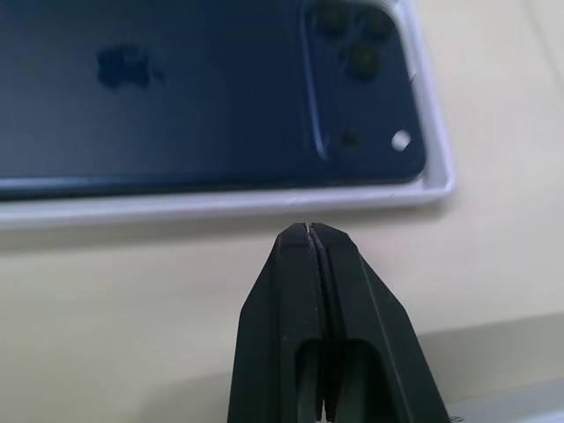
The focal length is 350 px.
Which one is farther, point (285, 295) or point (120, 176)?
point (120, 176)

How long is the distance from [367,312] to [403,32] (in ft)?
0.420

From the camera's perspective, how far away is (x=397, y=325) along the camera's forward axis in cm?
6.3

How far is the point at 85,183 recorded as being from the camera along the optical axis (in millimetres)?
99

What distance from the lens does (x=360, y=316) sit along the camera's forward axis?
0.061 meters

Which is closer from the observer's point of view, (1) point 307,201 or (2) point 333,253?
(2) point 333,253

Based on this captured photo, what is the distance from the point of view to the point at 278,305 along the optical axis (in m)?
0.063

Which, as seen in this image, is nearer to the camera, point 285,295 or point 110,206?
point 285,295

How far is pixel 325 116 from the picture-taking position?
124 mm

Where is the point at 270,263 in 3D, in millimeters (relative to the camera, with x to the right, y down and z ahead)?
(-1, 11, 75)

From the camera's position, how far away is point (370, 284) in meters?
0.069

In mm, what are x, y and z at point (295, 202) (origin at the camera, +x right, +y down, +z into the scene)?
(6, -3, 115)

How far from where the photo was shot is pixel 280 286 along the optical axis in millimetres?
66

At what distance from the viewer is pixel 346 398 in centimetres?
6.1

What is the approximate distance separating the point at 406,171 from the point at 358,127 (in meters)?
0.024

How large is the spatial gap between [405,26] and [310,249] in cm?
11.9

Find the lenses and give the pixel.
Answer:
(352, 54)
